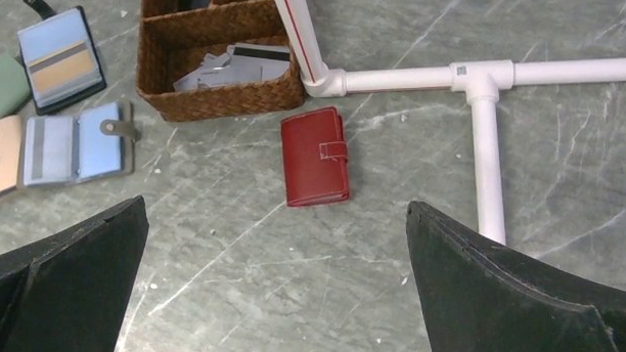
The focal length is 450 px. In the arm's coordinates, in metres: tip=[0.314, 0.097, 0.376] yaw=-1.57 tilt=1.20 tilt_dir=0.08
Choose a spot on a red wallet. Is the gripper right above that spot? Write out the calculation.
Red wallet: pixel (311, 129)
Where the gripper would land: (355, 273)
Error right in the image ≈ -0.042 m
Error up in the image ≈ 0.161 m
Image right, in the arm's axes = (cos(yaw), sin(yaw)) = (cos(-1.57), sin(-1.57)) = (0.001, -1.000)
Image up, in the arm's axes = (-sin(yaw), cos(yaw)) = (1.000, 0.001)
Move = error right × image right + error up × image up = -0.042 × (0.001, -1.000) + 0.161 × (1.000, 0.001) = (0.161, 0.042) m
New position = tip + move = (0.314, 0.097) + (0.161, 0.042) = (0.475, 0.139) m
Distance to move = √(0.161² + 0.042²) = 0.166 m
Lined up (within 0.02 m)? 0.166 ≥ 0.02, so no
